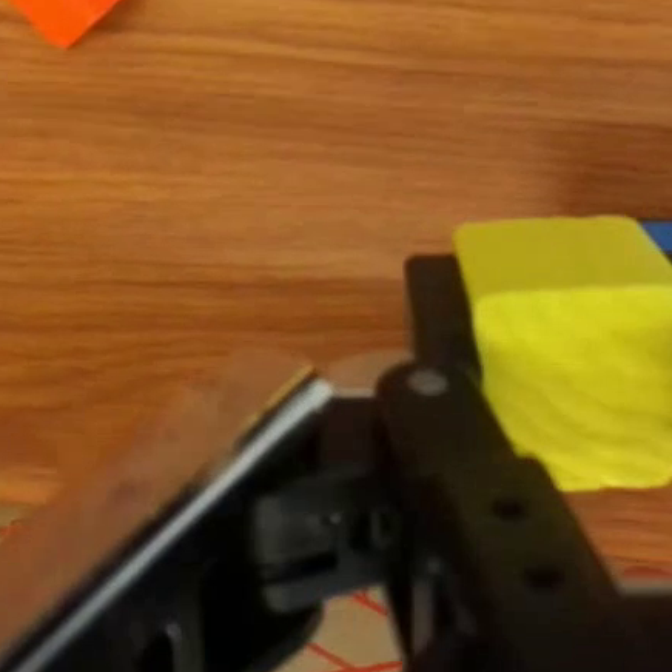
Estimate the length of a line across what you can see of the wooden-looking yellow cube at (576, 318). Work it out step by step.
Real span ~ 4.1 cm
Opposite edges: (571, 217), (586, 493)
Apparent span = sqrt((586 - 571)**2 + (493 - 217)**2) = 276 px
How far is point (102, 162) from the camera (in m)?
0.316
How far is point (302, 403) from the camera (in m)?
0.121
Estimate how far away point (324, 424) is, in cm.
12.5
